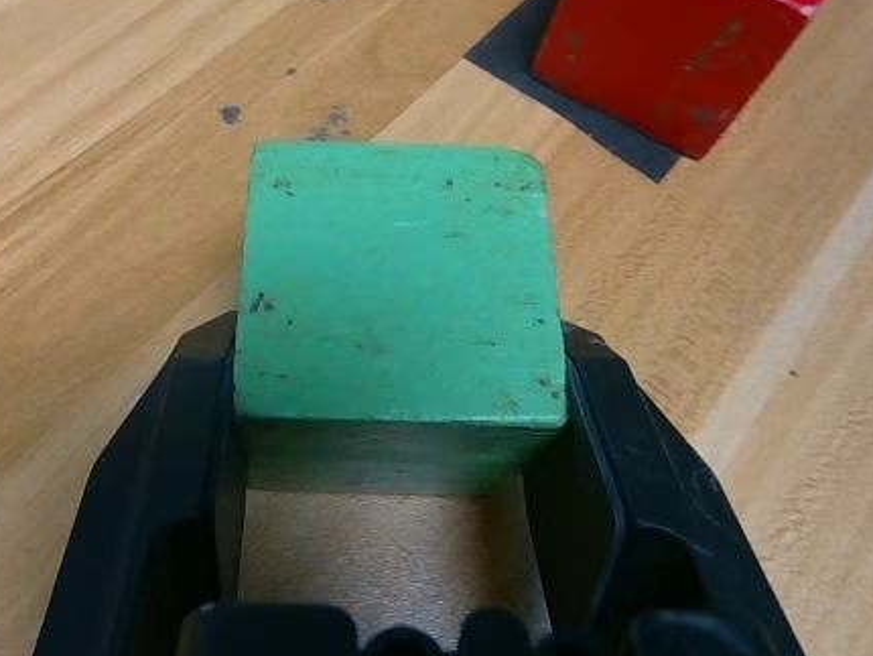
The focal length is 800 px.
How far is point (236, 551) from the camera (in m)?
0.093
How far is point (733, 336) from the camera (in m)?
0.139
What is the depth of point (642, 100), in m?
0.155
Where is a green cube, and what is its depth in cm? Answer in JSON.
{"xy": [400, 309], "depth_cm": 9.4}
